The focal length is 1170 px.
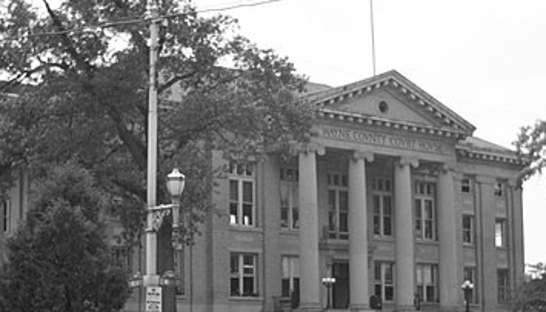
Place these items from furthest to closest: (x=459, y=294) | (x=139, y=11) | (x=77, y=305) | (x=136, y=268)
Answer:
(x=459, y=294) > (x=136, y=268) > (x=139, y=11) > (x=77, y=305)

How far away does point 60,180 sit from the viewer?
3490cm

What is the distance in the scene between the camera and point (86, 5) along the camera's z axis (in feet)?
143

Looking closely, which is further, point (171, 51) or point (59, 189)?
point (171, 51)

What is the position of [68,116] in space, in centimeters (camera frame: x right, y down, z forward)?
(-779, -152, 4444)

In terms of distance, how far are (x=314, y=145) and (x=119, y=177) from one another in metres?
21.3

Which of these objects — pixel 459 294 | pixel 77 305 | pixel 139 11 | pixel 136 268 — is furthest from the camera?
pixel 459 294

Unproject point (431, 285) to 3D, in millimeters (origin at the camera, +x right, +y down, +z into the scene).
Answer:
(10239, 8364, 75846)

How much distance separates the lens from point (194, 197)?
46.0m

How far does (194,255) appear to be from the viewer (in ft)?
216

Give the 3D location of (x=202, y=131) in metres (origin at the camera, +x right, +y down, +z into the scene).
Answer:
(-2.73, -0.95, 45.15)

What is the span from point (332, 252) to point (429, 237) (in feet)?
26.8

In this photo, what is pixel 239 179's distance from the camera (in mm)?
68234

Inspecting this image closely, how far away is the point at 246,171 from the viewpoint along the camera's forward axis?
223 ft

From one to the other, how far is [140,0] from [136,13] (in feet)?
2.71

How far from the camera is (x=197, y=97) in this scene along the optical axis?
1750 inches

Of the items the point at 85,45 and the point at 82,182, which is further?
the point at 85,45

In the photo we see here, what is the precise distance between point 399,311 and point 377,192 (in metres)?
9.14

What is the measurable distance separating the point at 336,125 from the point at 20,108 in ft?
88.2

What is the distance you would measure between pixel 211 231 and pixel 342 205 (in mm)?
10518

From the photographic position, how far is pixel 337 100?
68333mm

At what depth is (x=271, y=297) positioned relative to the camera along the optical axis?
67.6 meters
